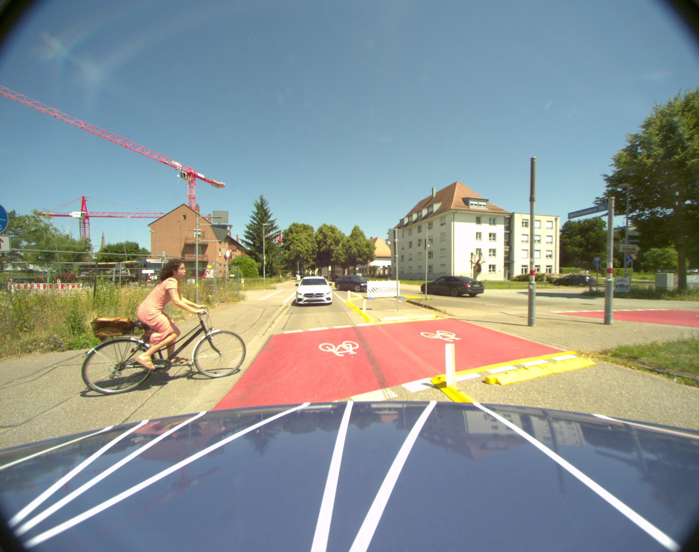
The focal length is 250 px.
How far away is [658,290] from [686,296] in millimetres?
3780

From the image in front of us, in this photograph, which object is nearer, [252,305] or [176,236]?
[252,305]

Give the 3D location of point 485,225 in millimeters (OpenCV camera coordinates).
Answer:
(22391, -8865, 40954)

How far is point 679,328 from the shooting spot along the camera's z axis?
7326mm

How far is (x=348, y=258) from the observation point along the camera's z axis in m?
56.2

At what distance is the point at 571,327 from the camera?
7.37 m

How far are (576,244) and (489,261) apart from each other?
45.2 m

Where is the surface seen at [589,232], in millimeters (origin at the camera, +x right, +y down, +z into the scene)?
(65121, -12536, 66856)

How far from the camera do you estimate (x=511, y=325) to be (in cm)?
762

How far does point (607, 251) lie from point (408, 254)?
5714cm

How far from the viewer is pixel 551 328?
734 centimetres

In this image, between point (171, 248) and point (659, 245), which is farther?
point (171, 248)

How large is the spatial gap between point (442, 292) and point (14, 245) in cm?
9233

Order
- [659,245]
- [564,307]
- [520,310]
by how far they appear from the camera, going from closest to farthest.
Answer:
[520,310] < [564,307] < [659,245]

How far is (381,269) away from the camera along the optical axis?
70549 mm

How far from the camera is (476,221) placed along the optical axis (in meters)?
40.5

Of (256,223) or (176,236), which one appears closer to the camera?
(176,236)

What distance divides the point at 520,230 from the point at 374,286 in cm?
4055

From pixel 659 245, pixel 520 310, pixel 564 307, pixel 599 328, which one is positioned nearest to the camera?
pixel 599 328

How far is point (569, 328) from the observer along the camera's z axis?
715 cm

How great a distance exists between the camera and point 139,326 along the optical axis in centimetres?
287

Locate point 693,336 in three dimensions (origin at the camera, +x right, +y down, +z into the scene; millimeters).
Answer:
(9020, 1528, 6461)

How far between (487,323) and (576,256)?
266 ft
